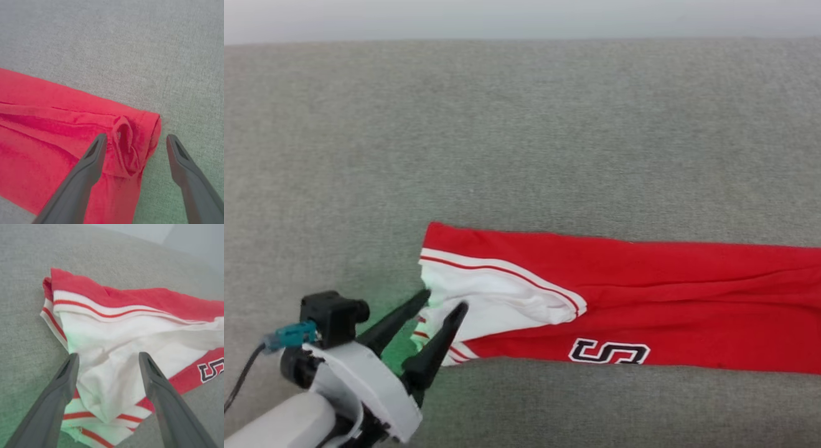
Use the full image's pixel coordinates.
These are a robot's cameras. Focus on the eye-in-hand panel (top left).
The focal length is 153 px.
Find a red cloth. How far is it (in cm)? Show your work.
Pixel: (127, 146)
Edges: (14, 203), (50, 82)
Apparent size = √((50 - 14)² + (203 - 82)²) = 126 px
True size ≈ 12.2 cm
Distance = focal length · true size / apparent size = 153 · 12.2 / 126 = 14.8 cm
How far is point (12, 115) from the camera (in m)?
0.159
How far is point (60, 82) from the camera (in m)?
0.172
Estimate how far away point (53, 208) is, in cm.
5.6
